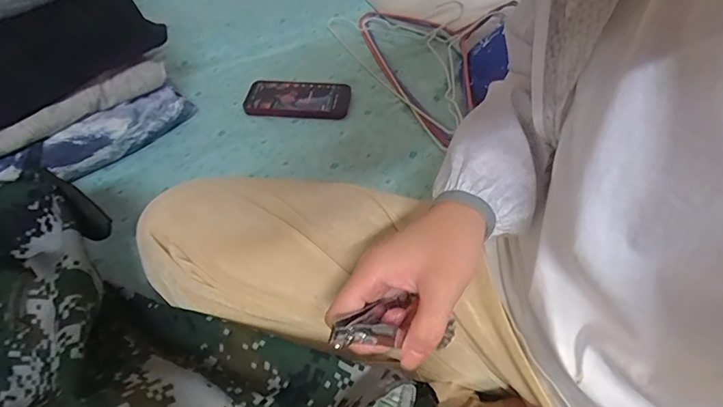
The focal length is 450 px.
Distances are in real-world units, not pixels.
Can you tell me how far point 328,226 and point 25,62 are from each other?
44.9cm

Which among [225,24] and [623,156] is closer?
[623,156]

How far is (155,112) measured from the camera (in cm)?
65.1

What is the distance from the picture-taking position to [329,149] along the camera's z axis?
2.149 ft

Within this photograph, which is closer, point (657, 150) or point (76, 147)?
point (657, 150)

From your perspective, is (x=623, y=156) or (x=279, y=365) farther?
(x=279, y=365)

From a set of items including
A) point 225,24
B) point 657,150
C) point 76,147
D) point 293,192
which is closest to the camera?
point 657,150

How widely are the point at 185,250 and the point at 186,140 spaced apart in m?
0.348

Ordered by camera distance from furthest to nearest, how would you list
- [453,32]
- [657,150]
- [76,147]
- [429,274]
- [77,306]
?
[453,32] → [76,147] → [77,306] → [429,274] → [657,150]

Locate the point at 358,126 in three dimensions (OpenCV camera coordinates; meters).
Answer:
(-0.005, -0.117, 0.691)

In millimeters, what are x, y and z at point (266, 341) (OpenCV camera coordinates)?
(-76, 110, 364)

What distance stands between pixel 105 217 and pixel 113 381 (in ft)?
0.606

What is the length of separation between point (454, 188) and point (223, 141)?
45.9cm

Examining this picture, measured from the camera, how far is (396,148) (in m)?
0.660

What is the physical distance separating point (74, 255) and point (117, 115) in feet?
1.038

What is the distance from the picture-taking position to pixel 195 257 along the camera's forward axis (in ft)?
1.261

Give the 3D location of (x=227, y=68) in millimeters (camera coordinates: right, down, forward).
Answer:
(-238, -241, 810)

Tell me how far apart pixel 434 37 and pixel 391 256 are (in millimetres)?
601

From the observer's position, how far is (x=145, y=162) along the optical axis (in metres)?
0.670

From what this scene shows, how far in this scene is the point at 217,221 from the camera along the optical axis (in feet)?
1.326

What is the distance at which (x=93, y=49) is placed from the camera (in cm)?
60.2

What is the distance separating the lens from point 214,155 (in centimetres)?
66.1

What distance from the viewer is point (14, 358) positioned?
0.417 metres
